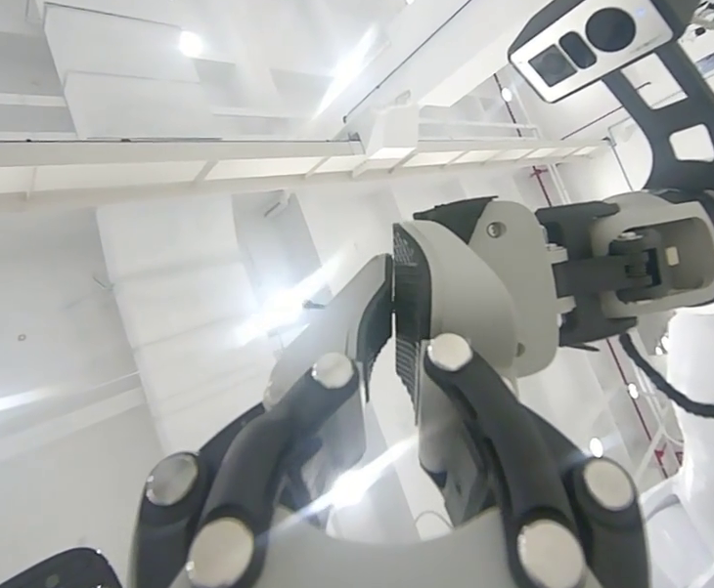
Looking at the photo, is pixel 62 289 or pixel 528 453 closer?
pixel 528 453

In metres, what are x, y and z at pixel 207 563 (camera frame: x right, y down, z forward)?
(-0.019, 0.034, 0.063)

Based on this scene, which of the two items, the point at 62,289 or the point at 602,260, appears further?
the point at 62,289

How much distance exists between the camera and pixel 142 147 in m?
4.25

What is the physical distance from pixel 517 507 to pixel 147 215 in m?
5.60

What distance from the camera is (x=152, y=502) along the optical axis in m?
0.08

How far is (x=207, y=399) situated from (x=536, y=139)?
610.4cm

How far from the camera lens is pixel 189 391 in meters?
5.14

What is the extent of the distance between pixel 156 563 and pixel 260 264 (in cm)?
617.1

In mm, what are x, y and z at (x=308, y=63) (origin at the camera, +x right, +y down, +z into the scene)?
(-631, -3100, 5576)

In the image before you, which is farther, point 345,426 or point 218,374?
point 218,374

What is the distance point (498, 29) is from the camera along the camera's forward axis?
4.57 meters

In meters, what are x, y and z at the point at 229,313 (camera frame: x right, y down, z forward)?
(-1.509, 0.190, 5.472)

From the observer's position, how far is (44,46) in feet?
13.26

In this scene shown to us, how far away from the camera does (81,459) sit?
444.4 cm

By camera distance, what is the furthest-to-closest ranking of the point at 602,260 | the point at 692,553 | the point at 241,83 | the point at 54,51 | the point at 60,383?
the point at 241,83 > the point at 60,383 > the point at 54,51 > the point at 692,553 > the point at 602,260

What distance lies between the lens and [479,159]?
22.439 feet

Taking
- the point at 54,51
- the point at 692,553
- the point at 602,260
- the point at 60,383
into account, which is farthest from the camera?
the point at 60,383

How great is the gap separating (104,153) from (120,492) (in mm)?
3179

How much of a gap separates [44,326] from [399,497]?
3.95m

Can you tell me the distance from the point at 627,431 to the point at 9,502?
741.7 cm

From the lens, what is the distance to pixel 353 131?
6328 millimetres

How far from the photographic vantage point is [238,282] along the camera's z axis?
5.57 meters
